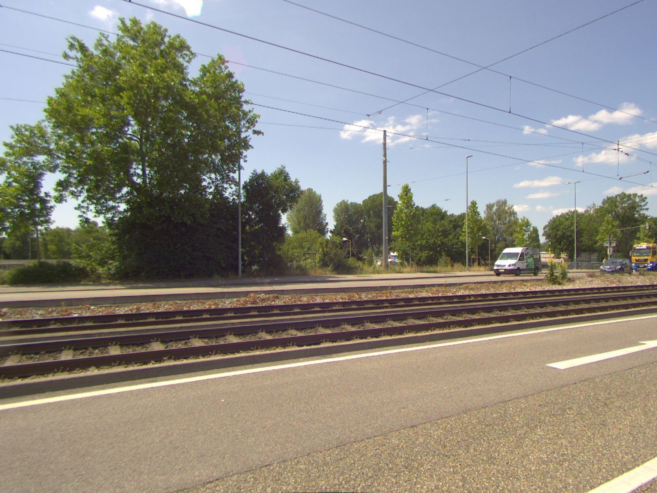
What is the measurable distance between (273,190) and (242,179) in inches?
90.3

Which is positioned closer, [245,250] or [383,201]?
[245,250]

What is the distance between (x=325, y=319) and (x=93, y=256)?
24.6 m

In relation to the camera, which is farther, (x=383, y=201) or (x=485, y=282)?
(x=383, y=201)

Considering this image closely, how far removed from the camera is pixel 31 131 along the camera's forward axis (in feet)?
70.0

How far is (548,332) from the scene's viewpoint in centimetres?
737

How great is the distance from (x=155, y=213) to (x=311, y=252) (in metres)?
12.1

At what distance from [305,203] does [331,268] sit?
17.0 ft

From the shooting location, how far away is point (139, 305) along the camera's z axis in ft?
36.0

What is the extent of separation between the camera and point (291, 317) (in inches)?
366

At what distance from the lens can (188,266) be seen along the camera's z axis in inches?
995

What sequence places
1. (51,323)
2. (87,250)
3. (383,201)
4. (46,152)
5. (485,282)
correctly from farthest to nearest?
(383,201), (87,250), (46,152), (485,282), (51,323)

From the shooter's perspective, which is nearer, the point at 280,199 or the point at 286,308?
the point at 286,308

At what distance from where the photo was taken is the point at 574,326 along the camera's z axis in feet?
26.2

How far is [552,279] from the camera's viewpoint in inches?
888

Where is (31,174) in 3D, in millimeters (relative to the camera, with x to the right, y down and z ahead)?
(-15096, -3518, 20671)

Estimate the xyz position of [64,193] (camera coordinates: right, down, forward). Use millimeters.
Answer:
(-14987, -2863, 23058)

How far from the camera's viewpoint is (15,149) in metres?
20.7

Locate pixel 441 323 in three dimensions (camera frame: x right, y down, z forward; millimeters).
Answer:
(2501, 1640, 8899)

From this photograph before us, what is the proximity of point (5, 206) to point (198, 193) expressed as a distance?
974cm

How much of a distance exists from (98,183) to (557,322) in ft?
80.8

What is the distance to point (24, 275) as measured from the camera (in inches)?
813

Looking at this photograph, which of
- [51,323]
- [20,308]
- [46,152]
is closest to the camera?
[51,323]
